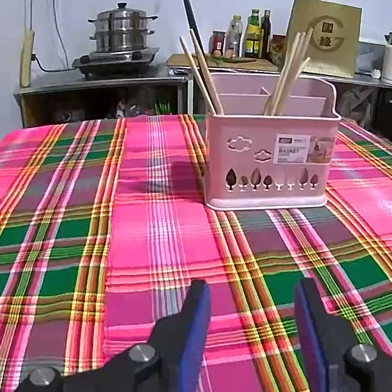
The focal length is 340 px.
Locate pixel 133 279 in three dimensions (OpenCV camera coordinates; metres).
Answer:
(-0.056, 0.071, 0.284)

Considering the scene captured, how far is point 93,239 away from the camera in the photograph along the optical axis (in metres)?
0.332

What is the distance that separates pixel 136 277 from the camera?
11.23 inches

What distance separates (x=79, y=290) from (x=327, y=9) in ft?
4.258

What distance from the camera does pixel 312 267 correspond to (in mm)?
290

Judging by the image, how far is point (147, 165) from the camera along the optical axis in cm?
48.4

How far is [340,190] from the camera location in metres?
0.413

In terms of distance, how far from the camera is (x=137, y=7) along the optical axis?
1512mm

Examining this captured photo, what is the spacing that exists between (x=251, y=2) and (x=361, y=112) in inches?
31.43

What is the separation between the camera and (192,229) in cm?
34.6

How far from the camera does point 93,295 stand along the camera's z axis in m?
0.264

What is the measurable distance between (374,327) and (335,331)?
0.184 meters

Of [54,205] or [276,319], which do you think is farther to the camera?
[54,205]

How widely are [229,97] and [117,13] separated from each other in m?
1.172

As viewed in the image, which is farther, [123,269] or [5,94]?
[5,94]

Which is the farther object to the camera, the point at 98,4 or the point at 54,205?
the point at 98,4

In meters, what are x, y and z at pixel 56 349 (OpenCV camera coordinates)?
(-0.107, 0.110, 0.215)
